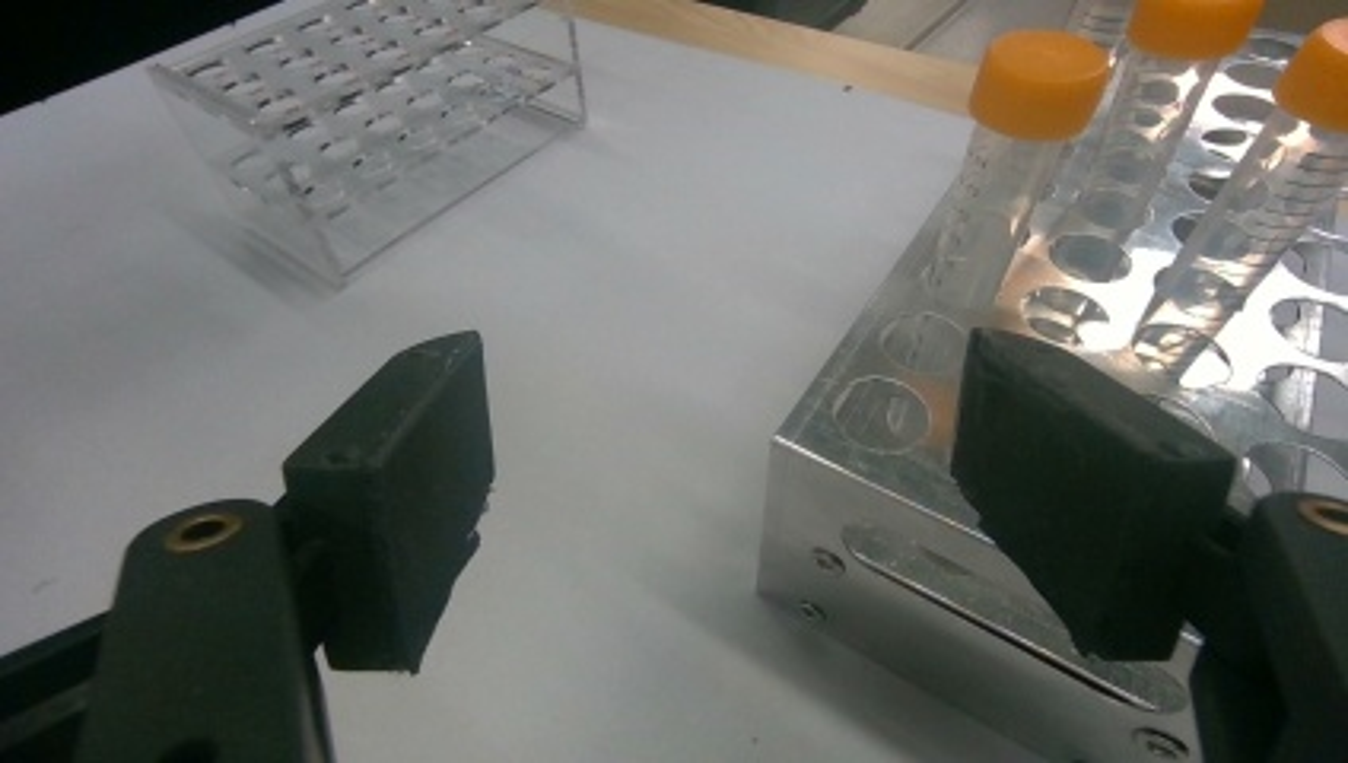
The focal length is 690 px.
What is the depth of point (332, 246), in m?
0.289
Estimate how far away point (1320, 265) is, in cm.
16.1
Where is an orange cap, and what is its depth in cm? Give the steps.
Position in the image: (1041, 77)
Opposite edges: (980, 65), (1095, 103)
Apparent size = √((1095 − 980)² + (103 − 65)²) = 121 px
Real size ≈ 2.1 cm
Depth = focal length × real size ÷ apparent size = 690 × 2.1 ÷ 121 = 12.0 cm
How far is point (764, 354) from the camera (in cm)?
25.1
